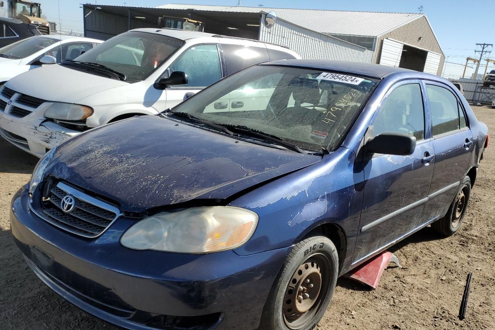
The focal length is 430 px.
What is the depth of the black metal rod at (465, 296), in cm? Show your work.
Endpoints: (469, 272), (461, 320)
Real size ≈ 39.3 cm
Apparent size = sqrt((469 - 461)^2 + (320 - 272)^2) = 49 px
Distance = focal length * real size / apparent size = 430 * 39.3 / 49 = 344.9 cm
